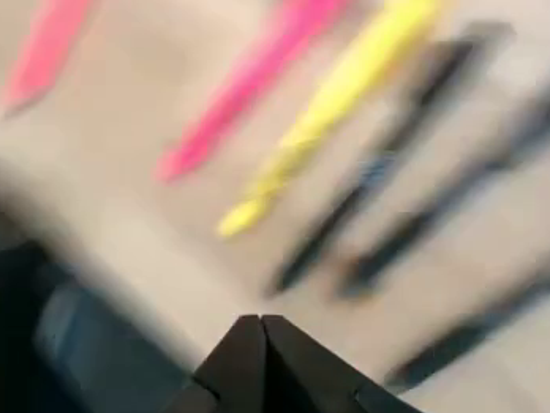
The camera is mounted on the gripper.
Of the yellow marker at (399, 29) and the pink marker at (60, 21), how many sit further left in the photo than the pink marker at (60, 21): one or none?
none
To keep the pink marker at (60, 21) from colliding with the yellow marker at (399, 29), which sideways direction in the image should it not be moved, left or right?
right
